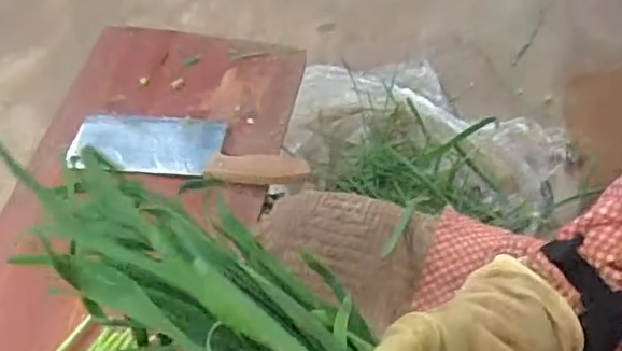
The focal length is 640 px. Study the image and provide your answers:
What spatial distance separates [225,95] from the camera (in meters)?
0.782

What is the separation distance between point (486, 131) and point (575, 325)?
694mm

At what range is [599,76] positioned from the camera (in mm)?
1124

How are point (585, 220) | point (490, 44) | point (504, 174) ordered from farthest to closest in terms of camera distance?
point (490, 44) > point (504, 174) > point (585, 220)

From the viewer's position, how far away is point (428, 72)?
3.942 ft

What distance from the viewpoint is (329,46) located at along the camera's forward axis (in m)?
1.370

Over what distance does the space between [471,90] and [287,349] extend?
3.180 ft

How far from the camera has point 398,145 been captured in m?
1.119

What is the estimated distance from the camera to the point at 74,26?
4.882 ft

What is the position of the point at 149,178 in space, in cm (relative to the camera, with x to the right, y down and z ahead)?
(-17.6, 0.3, 70.1)

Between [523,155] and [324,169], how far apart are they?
333mm

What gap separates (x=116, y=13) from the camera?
1.440 m

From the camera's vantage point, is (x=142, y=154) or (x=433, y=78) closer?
(x=142, y=154)

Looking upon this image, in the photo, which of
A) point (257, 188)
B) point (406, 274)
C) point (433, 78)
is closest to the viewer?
point (406, 274)

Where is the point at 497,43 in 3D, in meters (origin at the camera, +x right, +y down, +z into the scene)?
(0.402, -0.284, 1.388)

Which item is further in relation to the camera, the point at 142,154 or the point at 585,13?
the point at 585,13

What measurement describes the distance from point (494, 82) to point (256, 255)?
952 millimetres

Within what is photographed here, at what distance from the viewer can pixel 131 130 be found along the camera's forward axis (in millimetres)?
747

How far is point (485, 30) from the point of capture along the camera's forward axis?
1439 millimetres

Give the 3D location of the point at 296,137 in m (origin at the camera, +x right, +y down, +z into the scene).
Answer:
(-0.025, -0.067, 1.128)

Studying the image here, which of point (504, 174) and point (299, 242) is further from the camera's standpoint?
point (504, 174)

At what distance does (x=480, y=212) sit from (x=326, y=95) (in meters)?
0.321

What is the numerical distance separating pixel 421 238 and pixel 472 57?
34.95 inches
